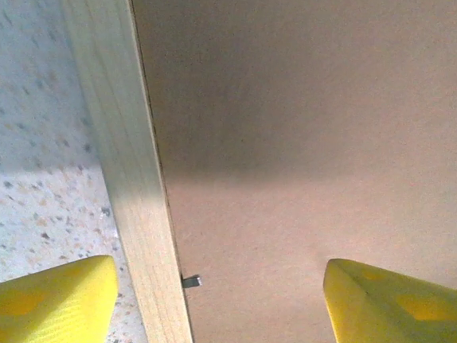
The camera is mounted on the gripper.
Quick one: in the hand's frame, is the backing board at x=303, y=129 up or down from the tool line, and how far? The gripper should go 2.3 cm up.
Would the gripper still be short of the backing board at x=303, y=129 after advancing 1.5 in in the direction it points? Yes.
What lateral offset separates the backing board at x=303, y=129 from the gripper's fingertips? 3.6 cm right, more or less.
